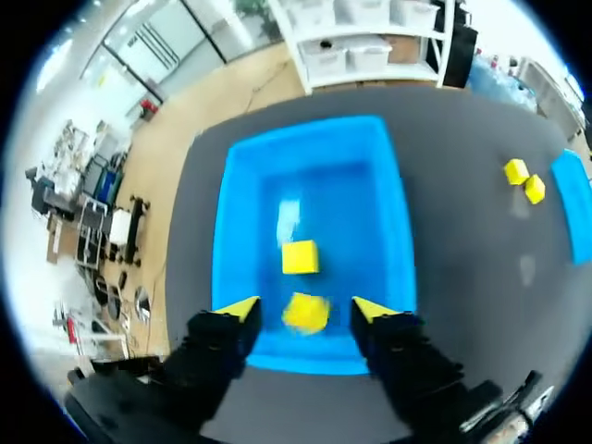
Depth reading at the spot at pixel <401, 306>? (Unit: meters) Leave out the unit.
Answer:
0.130
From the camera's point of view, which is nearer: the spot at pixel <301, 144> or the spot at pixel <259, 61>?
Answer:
spot at pixel <301, 144>
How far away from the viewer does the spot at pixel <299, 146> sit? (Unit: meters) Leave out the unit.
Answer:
0.205
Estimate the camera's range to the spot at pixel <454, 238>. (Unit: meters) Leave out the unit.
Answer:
0.176
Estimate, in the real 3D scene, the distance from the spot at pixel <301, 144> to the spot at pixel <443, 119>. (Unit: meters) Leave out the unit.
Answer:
0.240
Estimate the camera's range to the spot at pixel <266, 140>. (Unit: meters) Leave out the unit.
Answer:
0.194
